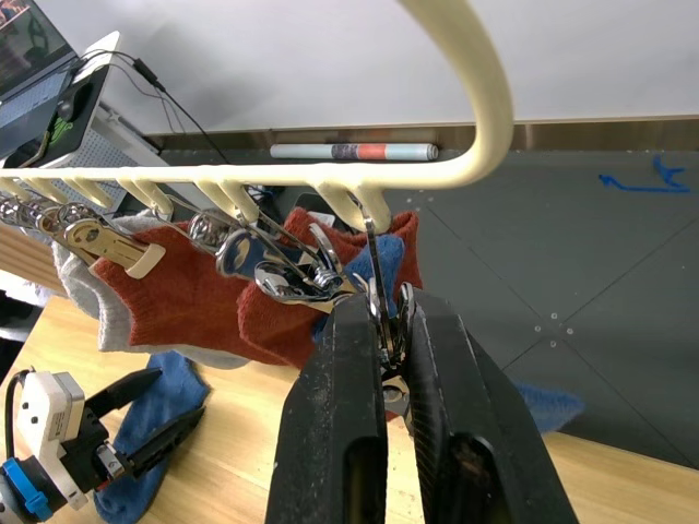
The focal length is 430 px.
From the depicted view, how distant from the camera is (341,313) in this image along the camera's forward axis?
3.27 inches

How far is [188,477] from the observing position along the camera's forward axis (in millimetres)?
397

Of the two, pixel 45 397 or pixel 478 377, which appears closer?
pixel 478 377

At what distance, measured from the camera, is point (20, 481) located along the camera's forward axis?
309 millimetres

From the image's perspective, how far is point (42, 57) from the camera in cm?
108.5

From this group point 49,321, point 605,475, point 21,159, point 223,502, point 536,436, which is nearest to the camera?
point 536,436

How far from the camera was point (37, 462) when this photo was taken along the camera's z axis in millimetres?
316

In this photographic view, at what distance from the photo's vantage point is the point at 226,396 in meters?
0.416

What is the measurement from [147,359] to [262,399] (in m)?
0.177

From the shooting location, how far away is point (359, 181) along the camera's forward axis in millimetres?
91

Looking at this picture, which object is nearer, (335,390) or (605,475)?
(335,390)

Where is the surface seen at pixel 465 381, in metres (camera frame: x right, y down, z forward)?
(0.018, 0.019, 0.067)

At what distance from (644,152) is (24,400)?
3.915 feet

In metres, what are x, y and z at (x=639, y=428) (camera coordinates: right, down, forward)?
(0.536, 0.312, 0.780)

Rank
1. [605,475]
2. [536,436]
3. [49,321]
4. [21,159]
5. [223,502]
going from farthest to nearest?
[21,159]
[49,321]
[223,502]
[605,475]
[536,436]

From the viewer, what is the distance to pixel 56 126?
0.977 m

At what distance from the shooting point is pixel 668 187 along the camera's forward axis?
0.924 m

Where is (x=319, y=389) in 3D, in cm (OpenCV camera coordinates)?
(-0.5, 2.0, 6.7)

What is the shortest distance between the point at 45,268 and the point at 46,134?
0.693 m

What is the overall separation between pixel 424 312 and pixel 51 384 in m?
0.338

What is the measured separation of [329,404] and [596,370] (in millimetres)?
942

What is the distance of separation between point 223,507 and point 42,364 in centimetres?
36.7

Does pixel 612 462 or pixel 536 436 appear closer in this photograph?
pixel 536 436
